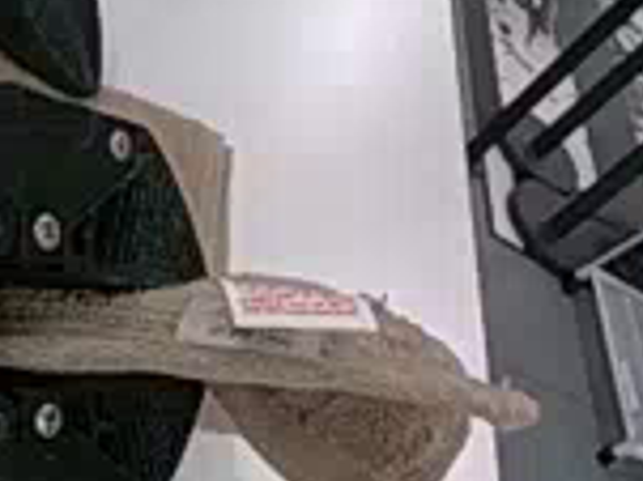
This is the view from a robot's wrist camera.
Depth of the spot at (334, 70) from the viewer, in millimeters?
667
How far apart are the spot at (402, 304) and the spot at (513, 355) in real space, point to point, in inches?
61.4
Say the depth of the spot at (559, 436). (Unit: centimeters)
196.8
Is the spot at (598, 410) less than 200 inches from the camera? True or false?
True
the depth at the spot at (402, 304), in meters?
0.556
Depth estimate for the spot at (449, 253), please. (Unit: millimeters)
617
